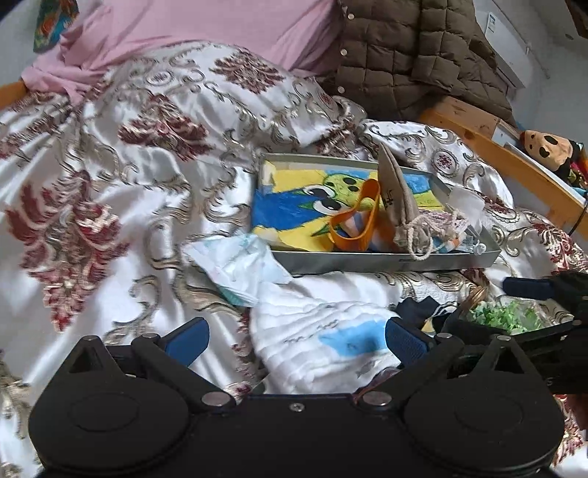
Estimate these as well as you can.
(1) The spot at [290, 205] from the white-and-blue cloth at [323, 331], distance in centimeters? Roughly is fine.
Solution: 27 centimetres
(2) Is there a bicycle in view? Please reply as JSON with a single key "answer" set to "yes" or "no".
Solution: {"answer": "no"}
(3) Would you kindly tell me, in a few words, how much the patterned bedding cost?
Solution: Sorry, the photo can't show that.
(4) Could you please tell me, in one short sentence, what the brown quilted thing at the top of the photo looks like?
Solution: It looks like a brown quilted blanket or padded jacket.
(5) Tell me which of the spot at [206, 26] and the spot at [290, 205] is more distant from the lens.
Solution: The spot at [206, 26]
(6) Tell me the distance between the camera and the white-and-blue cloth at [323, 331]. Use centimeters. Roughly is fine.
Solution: 17 centimetres
